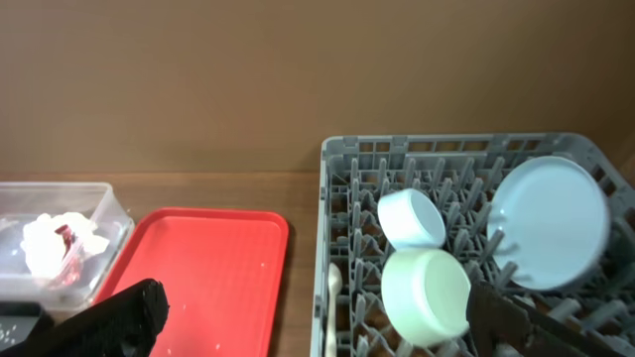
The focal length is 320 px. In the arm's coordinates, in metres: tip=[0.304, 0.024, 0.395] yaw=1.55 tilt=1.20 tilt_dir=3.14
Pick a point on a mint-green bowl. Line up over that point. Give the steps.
Mint-green bowl: at (427, 292)
Where the gripper would land: below the image
Error right in the image ~ 0.108 m
Error up in the image ~ 0.111 m
Image right, in the arm's axes = (cos(yaw), sin(yaw)) = (cos(1.55), sin(1.55)) = (0.021, 1.000)
Image up, in the arm's axes = (-sin(yaw), cos(yaw)) = (-1.000, 0.021)
Move = error right * image right + error up * image up = 0.108 * (0.021, 1.000) + 0.111 * (-1.000, 0.021) = (-0.109, 0.110) m
Target = tip + move = (0.304, 0.024) + (-0.109, 0.110) = (0.195, 0.134) m
Distance to move = sqrt((-0.109)**2 + 0.110**2) = 0.155 m
Lined up before the move (within 0.02 m)? 0.155 >= 0.02, so no
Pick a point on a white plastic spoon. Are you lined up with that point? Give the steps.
White plastic spoon: at (332, 284)
Where the gripper would land: below the image
Error right in the image ~ 0.009 m
Error up in the image ~ 0.181 m
Image right, in the arm's axes = (cos(yaw), sin(yaw)) = (cos(1.55), sin(1.55)) = (0.021, 1.000)
Image up, in the arm's axes = (-sin(yaw), cos(yaw)) = (-1.000, 0.021)
Move = error right * image right + error up * image up = 0.009 * (0.021, 1.000) + 0.181 * (-1.000, 0.021) = (-0.181, 0.013) m
Target = tip + move = (0.304, 0.024) + (-0.181, 0.013) = (0.123, 0.037) m
Distance to move = sqrt((-0.181)**2 + 0.013**2) = 0.181 m
Lined up (within 0.02 m)? 0.181 >= 0.02, so no
